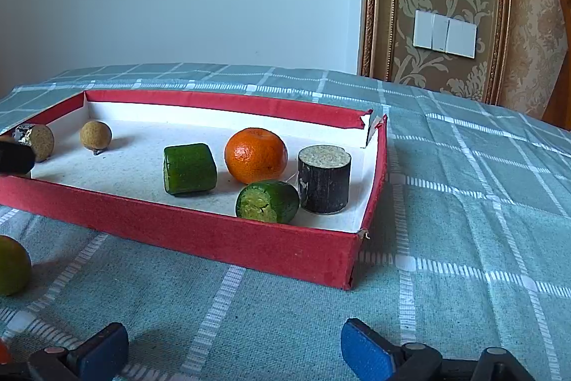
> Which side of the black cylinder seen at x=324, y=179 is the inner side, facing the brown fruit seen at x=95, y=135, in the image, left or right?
left
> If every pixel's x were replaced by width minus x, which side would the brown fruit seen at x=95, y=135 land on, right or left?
right
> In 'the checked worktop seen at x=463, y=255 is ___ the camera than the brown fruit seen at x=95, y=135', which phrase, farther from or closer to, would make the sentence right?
closer to
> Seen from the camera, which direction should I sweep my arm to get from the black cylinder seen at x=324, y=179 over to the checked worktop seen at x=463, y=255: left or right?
right
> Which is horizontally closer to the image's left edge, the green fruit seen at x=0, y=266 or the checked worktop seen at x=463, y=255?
the green fruit
